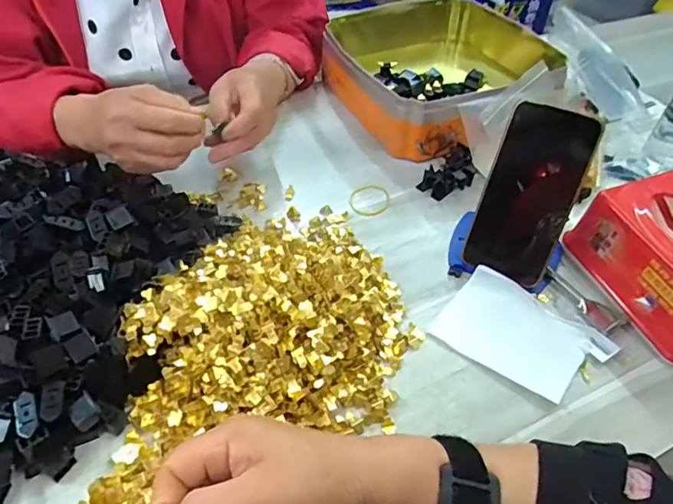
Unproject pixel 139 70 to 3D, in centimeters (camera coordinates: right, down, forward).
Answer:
(-27.1, -25.1, 71.7)

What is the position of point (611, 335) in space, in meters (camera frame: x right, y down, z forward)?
(0.236, 0.072, 0.448)

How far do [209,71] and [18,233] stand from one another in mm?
392

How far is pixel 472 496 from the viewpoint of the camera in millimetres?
284

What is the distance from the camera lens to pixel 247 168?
595mm

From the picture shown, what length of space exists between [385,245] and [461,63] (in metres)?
0.428

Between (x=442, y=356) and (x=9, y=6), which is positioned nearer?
(x=442, y=356)

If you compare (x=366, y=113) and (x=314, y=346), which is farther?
(x=366, y=113)

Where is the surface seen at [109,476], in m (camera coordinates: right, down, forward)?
(-0.152, 0.151, 0.348)

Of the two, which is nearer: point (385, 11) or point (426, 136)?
point (426, 136)

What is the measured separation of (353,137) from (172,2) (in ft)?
0.962

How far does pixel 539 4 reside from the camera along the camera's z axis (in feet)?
5.996

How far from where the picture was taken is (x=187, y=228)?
0.496m

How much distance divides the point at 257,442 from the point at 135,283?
20.1 centimetres

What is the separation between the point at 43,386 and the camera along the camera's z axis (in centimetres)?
35.5

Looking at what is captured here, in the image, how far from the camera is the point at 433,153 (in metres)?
0.618

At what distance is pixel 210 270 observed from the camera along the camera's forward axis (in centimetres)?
43.9

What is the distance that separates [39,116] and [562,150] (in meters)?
0.501

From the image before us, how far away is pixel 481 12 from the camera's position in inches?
30.99

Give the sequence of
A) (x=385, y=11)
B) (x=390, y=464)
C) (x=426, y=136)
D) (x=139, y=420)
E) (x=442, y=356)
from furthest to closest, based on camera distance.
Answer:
(x=385, y=11) → (x=426, y=136) → (x=442, y=356) → (x=139, y=420) → (x=390, y=464)

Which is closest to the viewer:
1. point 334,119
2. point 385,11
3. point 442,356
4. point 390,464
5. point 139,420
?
point 390,464

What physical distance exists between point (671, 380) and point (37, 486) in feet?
1.549

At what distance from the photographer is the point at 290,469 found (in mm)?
274
